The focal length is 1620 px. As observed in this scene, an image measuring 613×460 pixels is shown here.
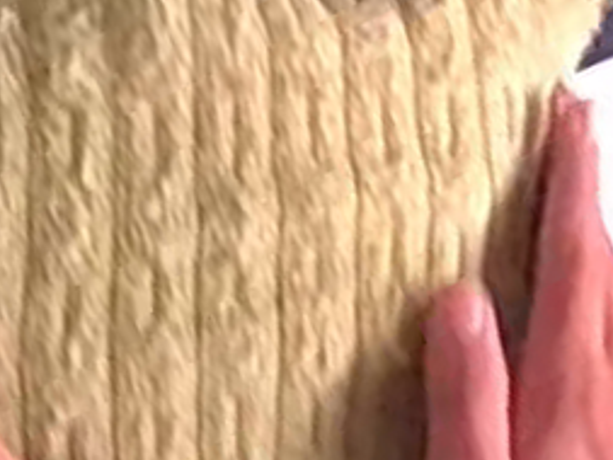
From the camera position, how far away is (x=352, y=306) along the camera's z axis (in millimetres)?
443

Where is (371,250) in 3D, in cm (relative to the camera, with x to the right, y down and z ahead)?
(1.8, 0.6, 44.4)

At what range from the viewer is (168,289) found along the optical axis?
41.9cm

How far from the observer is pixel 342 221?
439 mm

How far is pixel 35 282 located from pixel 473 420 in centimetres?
12.4

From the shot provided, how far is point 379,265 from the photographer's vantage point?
44.5 centimetres

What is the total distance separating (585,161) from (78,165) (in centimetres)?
15.3

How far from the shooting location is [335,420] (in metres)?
0.445

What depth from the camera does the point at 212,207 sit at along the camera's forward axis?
422 millimetres

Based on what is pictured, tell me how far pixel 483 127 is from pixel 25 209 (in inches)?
5.37

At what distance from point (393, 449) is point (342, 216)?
6.9cm

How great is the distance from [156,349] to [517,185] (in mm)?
122

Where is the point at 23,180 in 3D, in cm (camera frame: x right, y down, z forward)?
(-7.1, -1.3, 40.4)

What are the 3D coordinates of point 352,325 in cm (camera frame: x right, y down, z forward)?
(1.2, 2.6, 44.3)

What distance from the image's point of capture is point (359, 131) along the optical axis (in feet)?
1.446

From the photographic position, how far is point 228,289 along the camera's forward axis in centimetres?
42.6

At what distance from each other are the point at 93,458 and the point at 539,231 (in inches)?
5.76

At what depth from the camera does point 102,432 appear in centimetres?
41.8
